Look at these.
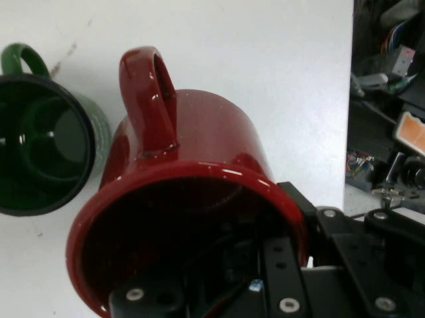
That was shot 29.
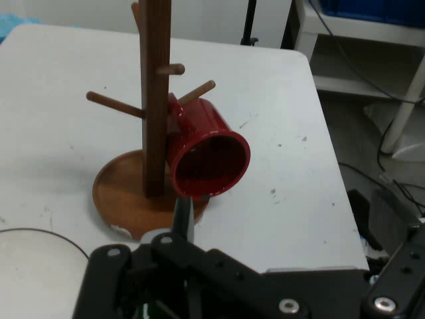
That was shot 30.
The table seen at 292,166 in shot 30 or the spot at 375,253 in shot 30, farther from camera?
That would be the spot at 375,253 in shot 30.
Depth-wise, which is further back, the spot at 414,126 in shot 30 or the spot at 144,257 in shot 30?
The spot at 414,126 in shot 30, it's more distant.
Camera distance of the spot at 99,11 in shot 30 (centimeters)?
118.5 centimetres from the camera.
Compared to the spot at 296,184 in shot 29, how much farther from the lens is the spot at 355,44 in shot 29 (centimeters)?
The spot at 355,44 in shot 29 sits 38.4 centimetres further back.
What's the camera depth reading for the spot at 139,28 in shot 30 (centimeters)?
38.9 centimetres or so.
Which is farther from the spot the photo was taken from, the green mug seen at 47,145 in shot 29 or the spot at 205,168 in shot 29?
Farther: the green mug seen at 47,145 in shot 29
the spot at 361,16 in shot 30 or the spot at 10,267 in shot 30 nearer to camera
The spot at 10,267 in shot 30 is the nearer one.
